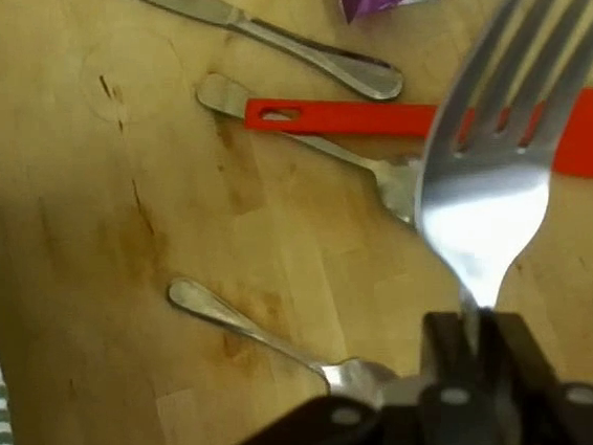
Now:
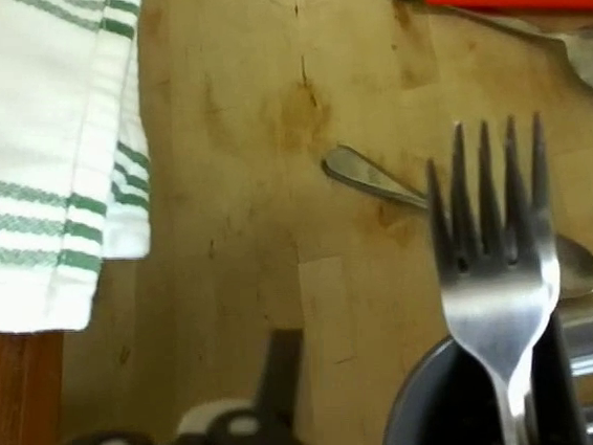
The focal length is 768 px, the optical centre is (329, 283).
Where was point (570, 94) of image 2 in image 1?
[382, 219]
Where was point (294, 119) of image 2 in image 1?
[133, 247]
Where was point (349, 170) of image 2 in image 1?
[191, 302]
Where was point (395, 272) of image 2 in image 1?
[244, 401]
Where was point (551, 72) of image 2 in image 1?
[365, 197]
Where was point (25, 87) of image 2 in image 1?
out of view
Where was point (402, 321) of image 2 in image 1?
out of view
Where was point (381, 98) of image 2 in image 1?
[214, 224]
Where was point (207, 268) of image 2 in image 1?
[71, 407]
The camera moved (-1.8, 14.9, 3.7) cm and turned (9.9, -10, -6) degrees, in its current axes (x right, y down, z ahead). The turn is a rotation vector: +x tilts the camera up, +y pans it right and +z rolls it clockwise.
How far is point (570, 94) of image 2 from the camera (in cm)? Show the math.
Same point in image 1: (382, 219)
Lens distortion: small
Without the rotation = (382, 219) rotated by (-9.9, 10, 6) degrees = (520, 365)
Disparity in y = 365 − 94 = 271 px
Pixels from centre = 365 − 283 = 82 px
Depth = (focal length × move down − pixels from centre × move ahead) ÷ disparity = (768 × 14.9 − 82 × 3.7) ÷ 271 = (11443.2 − 303.4) ÷ 271 = 11139.8 ÷ 271 = 41.1 cm
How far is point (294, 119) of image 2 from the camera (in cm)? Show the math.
Same point in image 1: (133, 247)
Lens distortion: small
Without the rotation = (133, 247) rotated by (-9.9, 10, 6) degrees = (268, 366)
Disparity in y = 366 − 119 = 247 px
Pixels from centre = 366 − 283 = 83 px
Depth = (focal length × move down − pixels from centre × move ahead) ÷ disparity = (768 × 14.9 − 83 × 3.7) ÷ 247 = (11443.2 − 307.1) ÷ 247 = 11136.1 ÷ 247 = 45.1 cm
